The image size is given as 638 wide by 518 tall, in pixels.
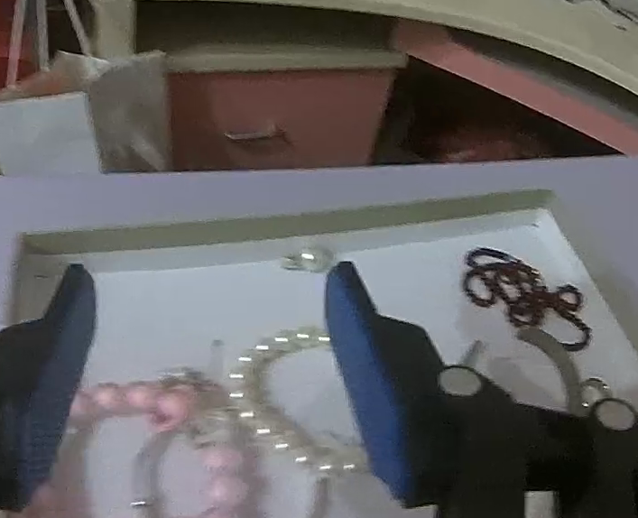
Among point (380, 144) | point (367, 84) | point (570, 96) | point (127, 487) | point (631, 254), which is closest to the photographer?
point (127, 487)

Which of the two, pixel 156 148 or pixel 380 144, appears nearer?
pixel 156 148

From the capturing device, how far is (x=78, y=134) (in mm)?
475

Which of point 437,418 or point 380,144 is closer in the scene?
point 437,418

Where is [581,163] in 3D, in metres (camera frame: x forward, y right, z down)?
(0.397, 0.208, -0.063)

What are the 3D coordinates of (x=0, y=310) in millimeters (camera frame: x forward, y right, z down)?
(223, -142, 29)

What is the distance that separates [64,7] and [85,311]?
486mm

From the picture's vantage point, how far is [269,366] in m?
0.24

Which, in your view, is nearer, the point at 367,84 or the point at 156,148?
the point at 156,148

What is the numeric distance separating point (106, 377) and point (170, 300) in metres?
0.05

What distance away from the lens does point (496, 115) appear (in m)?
0.90

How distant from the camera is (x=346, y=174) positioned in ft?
1.08

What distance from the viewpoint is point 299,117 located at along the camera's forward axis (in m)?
0.70

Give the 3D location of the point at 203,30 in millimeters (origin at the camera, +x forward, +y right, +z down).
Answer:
(594, -131, -264)

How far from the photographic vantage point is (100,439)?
0.657 feet

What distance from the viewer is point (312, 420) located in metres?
0.23

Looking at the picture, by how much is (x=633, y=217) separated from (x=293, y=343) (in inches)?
10.99

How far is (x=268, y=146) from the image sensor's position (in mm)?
717

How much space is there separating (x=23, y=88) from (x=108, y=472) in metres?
0.42

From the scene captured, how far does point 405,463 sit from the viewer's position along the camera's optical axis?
0.250ft

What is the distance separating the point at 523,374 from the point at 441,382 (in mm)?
199

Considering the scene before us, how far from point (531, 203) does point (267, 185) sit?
0.527 feet

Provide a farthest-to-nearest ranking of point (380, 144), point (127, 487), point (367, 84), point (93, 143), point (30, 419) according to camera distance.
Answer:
point (380, 144), point (367, 84), point (93, 143), point (127, 487), point (30, 419)
